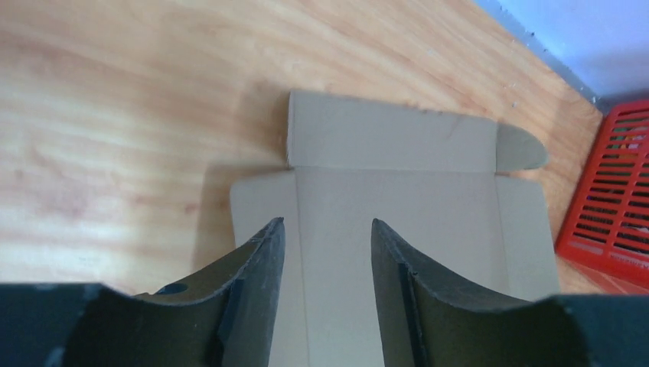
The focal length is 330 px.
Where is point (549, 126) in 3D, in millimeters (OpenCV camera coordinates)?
(295, -81, 442)

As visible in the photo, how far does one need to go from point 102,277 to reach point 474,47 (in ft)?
1.271

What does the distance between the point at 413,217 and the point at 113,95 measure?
0.270 metres

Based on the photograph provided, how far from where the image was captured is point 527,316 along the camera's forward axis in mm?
38

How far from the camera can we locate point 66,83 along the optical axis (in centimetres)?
18.5

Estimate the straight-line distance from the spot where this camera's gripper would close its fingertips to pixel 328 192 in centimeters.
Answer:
13.3

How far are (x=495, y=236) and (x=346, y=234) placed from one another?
0.713 feet

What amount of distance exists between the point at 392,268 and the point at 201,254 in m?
0.178

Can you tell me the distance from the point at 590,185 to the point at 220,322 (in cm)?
58.2

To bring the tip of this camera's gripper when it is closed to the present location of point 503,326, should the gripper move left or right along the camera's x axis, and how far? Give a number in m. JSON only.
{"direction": "right", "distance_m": 0.024}

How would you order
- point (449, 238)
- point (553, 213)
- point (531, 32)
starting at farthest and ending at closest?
point (553, 213) → point (531, 32) → point (449, 238)

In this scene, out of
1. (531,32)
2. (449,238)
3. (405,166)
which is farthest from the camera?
(531,32)

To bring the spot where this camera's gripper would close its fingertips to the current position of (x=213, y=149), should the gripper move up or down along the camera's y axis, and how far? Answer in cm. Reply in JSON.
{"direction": "up", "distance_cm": 4.3}

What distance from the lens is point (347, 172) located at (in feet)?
0.946

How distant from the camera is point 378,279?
0.413 ft

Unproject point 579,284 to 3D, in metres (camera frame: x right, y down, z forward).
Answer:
(0.419, 0.165, 0.550)

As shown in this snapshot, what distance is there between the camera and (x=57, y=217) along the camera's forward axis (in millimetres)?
191

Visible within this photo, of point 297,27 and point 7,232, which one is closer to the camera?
point 7,232

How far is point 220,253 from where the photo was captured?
0.242 m

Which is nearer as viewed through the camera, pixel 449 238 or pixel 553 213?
pixel 449 238

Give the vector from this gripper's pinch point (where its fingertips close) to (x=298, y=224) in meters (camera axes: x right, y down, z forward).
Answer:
(-0.024, 0.013, 0.122)

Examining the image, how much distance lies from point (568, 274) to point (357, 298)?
0.415 m

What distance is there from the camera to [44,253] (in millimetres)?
190

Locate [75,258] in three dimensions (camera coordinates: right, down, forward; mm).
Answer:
(-155, 44, 198)

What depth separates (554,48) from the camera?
16.60 inches

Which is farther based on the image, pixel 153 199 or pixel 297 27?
pixel 297 27

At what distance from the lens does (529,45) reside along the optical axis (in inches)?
15.90
